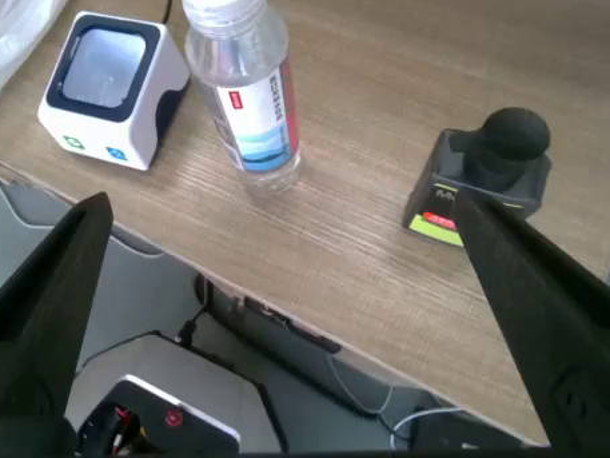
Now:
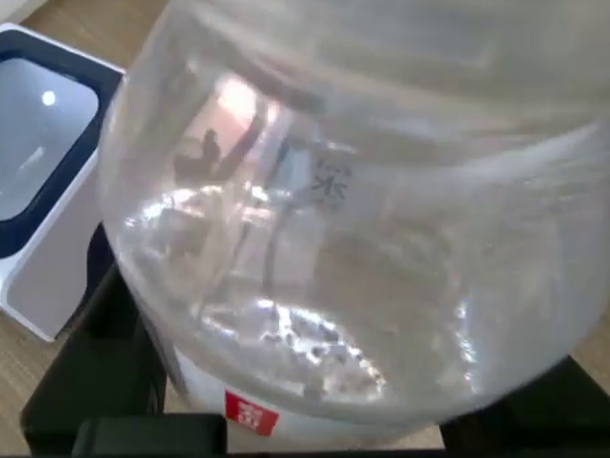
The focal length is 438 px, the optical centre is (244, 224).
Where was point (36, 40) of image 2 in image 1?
[99, 17]
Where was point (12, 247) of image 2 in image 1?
[127, 114]
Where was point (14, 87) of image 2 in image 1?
[94, 45]
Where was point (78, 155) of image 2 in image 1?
[142, 68]
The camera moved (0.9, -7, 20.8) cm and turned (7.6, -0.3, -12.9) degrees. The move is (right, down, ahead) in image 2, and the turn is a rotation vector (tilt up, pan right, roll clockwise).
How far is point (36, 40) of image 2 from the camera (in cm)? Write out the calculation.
Match in image 1: (99, 17)
Lens distortion: small
Corrected for the turn = (99, 17) rotated by (-7.6, 0.3, 12.9) degrees = (150, 59)
Shift in x = 150 − 36 = 114 px
Pixels from centre = 150 − 244 = -94 px
Depth = (focal length × move right − pixels from centre × move ahead) / shift = (438 × 0.9 − (-94) × 20.8) / 114 = (394.2 − (-1955.2)) / 114 = 2349.4 / 114 = 20.6 cm
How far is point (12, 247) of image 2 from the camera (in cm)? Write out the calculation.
Match in image 1: (127, 114)
Lens distortion: small
Corrected for the turn = (127, 114) rotated by (-7.6, 0.3, 12.9) degrees = (153, 152)
Shift in x = 153 − 12 = 141 px
Pixels from centre = 153 − 244 = -91 px
Depth = (focal length × move right − pixels from centre × move ahead) / shift = (438 × 0.9 − (-91) × 20.8) / 141 = (394.2 − (-1892.8)) / 141 = 2287 / 141 = 16.2 cm
